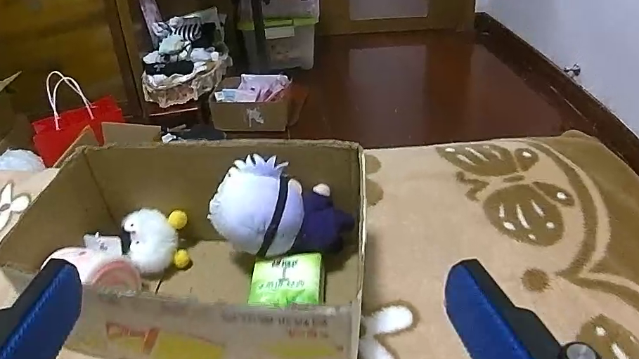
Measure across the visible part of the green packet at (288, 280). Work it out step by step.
Physical size ≈ 5.2 cm
Opposite edges: (251, 283), (322, 278)
Size in pixels = √((322 - 251)² + (283 - 278)²) = 71 px
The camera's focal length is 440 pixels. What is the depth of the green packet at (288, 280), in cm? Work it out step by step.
Depth = focal length · physical size / size in pixels = 440 · 5.2 / 71 = 32.2 cm
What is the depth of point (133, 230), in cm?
36.1
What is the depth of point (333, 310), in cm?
20.0
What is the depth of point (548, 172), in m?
0.404
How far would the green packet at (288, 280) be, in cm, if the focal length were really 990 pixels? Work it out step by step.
Depth = focal length · physical size / size in pixels = 990 · 5.2 / 71 = 72.5 cm
